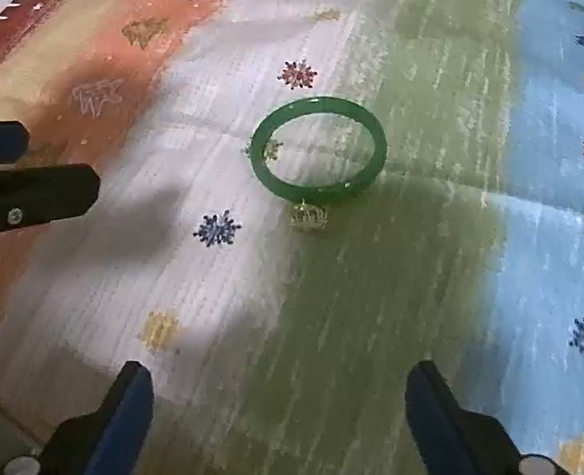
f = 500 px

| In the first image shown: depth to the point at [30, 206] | 0.133 m |
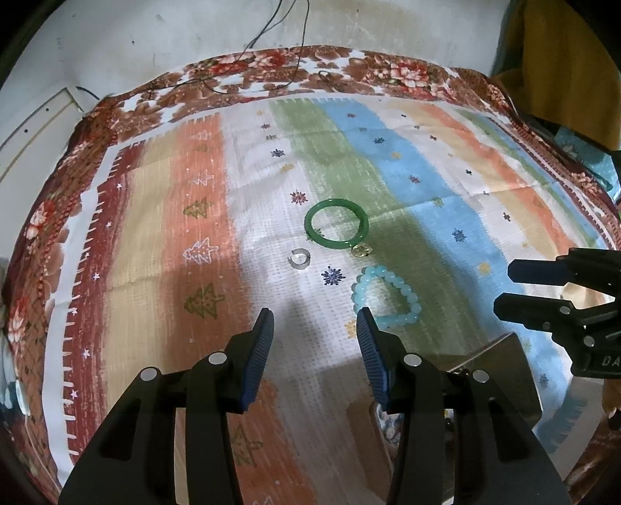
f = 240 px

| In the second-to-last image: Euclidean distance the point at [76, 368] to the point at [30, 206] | 0.108 m |
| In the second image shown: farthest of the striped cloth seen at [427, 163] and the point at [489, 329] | The striped cloth seen at [427, 163] |
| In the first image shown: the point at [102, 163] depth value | 0.278 m |
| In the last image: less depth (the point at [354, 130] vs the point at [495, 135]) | The point at [354, 130] |
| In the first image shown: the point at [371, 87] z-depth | 0.290 m |
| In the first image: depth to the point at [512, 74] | 0.287 m |
